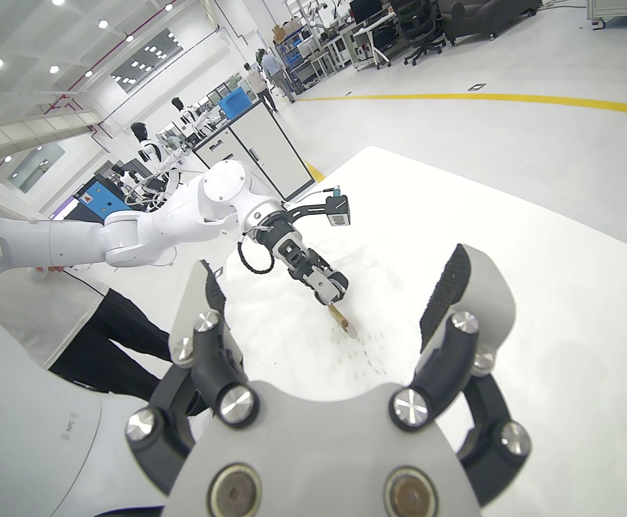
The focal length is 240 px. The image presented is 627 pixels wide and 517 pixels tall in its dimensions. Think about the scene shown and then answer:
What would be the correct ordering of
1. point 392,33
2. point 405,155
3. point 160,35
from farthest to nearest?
point 160,35 > point 392,33 > point 405,155

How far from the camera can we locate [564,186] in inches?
42.55

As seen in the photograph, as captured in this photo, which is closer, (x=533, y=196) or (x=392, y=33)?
(x=533, y=196)

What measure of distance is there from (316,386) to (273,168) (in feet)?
7.695

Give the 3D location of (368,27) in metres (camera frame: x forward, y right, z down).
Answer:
(4.165, 0.937, -4.132)

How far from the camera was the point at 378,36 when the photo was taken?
4.364 meters

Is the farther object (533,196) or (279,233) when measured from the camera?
(533,196)

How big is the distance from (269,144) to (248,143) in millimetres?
201

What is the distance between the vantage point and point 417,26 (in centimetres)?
348.8

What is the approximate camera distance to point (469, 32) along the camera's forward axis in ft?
9.756

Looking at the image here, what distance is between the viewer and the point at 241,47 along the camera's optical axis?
5639mm

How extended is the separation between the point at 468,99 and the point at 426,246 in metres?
2.548

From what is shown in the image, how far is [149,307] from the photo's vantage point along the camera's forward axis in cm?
270.4

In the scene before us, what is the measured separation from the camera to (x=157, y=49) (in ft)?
17.066

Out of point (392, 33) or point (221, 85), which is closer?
point (392, 33)

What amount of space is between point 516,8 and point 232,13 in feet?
19.108

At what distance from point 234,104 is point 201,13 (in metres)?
5.424

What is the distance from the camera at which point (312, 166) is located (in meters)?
3.086

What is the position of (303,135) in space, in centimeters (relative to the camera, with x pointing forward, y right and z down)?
(422.1, -24.2, -204.3)

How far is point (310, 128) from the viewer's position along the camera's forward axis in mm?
4296

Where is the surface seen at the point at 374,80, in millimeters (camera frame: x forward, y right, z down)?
(4358, 1092, -3187)

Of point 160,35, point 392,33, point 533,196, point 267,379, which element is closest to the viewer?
point 267,379

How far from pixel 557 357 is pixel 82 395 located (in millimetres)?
654
